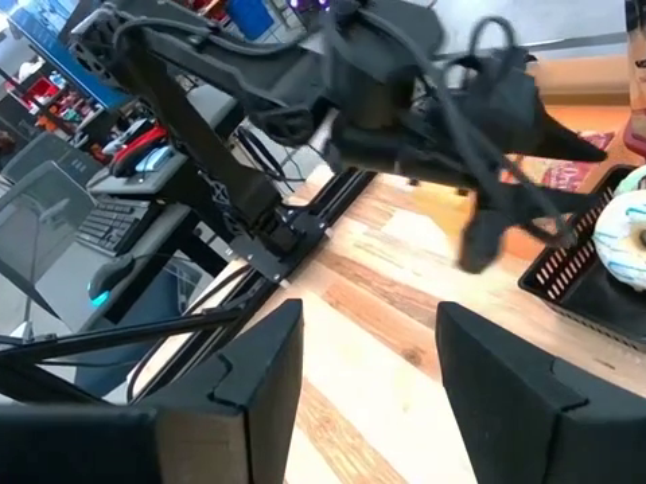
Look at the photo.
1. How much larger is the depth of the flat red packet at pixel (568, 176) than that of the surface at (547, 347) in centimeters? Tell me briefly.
8.0 centimeters more distance.
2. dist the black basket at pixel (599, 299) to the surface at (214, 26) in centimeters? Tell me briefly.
Approximately 42.6 centimeters.
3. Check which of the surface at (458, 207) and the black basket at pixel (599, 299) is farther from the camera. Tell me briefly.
The surface at (458, 207) is the more distant one.
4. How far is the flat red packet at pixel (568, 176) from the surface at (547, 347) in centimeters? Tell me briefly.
Somewhere around 19.7 centimeters.
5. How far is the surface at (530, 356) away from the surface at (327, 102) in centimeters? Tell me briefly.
Best guess: 28.5 centimeters.
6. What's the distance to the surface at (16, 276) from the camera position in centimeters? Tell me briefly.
I'd estimate 165.2 centimeters.
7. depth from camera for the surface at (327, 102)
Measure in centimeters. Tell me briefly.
32.7 centimeters, roughly.
